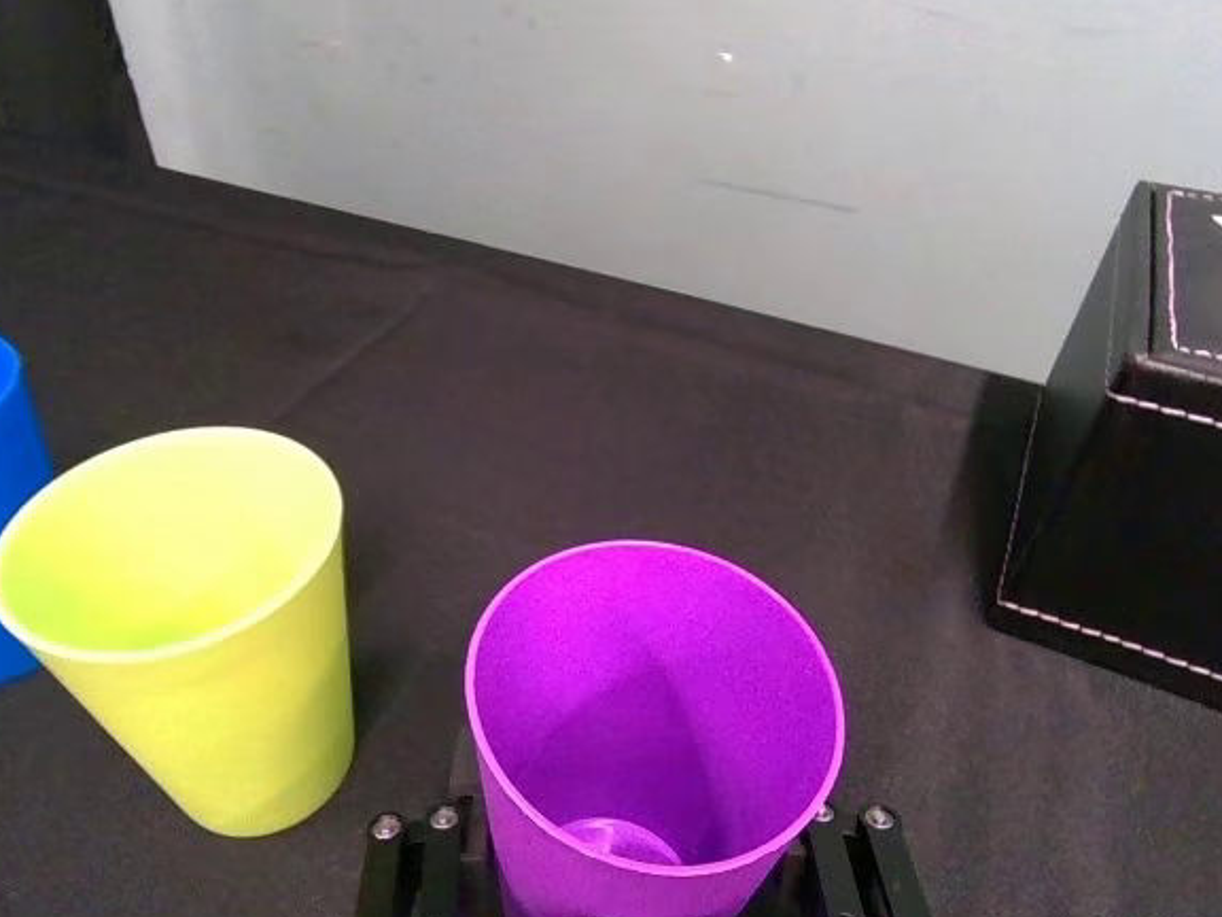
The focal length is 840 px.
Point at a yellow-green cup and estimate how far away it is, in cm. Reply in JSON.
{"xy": [168, 576], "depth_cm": 19.5}
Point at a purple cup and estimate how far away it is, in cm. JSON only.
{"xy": [658, 714], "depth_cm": 17.1}
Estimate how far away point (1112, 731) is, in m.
0.226
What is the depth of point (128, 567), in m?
0.186
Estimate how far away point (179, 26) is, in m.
0.797
